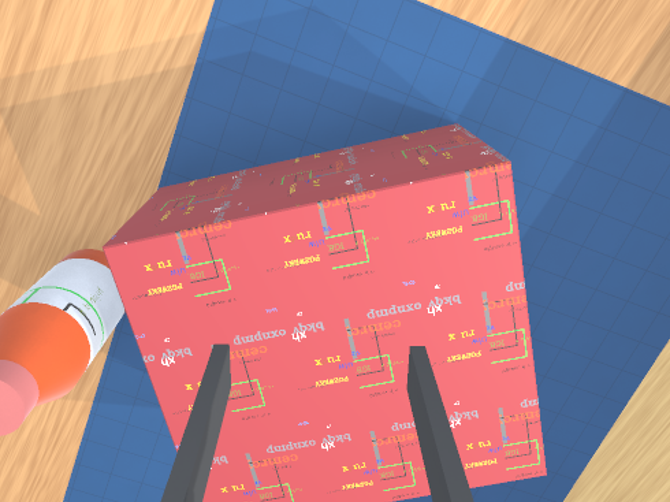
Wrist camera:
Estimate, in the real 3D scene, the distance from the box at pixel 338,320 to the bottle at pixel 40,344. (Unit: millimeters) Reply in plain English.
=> The box at pixel 338,320 and the bottle at pixel 40,344 sit about 137 mm from each other.
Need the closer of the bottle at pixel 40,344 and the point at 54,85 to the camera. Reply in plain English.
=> Weighing the bottle at pixel 40,344 against the point at 54,85 for camera distance, the nearer is the bottle at pixel 40,344.
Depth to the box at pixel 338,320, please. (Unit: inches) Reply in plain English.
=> The box at pixel 338,320 is at a depth of 10.2 in.
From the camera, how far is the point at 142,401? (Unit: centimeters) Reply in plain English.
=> Relative to the camera, the point at 142,401 sits at a depth of 38.7 cm.
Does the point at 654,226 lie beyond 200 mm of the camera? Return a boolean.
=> true
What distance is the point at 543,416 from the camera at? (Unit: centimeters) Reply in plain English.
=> The z-distance from the camera to the point at 543,416 is 39.9 cm.
